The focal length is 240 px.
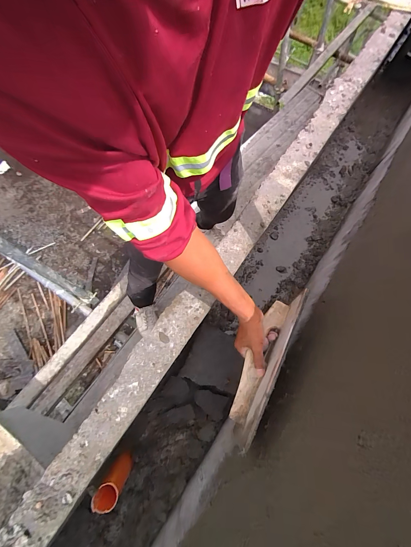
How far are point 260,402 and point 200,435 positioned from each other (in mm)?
408

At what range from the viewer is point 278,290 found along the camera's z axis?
0.933 m

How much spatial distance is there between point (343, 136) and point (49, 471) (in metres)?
1.647

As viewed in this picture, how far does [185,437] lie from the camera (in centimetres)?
75.4

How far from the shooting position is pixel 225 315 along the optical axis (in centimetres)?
88.9

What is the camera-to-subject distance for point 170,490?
692 mm

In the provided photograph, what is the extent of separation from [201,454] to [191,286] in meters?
0.516

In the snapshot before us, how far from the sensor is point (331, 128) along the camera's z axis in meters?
0.833

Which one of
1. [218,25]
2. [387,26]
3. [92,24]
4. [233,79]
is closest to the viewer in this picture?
[92,24]

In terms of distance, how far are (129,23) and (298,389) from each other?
1.789ft

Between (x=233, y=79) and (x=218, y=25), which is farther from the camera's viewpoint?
(x=233, y=79)

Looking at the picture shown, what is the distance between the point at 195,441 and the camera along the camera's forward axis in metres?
0.741

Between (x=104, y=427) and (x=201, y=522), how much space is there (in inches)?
10.40

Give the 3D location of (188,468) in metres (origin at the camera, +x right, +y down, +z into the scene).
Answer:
(-0.050, 0.574, 0.708)

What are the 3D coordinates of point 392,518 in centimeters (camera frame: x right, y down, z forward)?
(15.8, 20.7, 20.4)

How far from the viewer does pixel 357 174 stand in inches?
43.72

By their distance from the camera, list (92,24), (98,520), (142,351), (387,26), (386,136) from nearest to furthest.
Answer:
(92,24), (142,351), (98,520), (387,26), (386,136)

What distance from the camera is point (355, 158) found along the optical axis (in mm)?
1149

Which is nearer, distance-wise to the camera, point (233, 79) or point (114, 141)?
point (114, 141)

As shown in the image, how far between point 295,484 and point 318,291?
489mm

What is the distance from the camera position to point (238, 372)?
721 mm

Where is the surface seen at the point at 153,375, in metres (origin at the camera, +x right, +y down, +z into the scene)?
(-0.118, 0.230, 0.542)
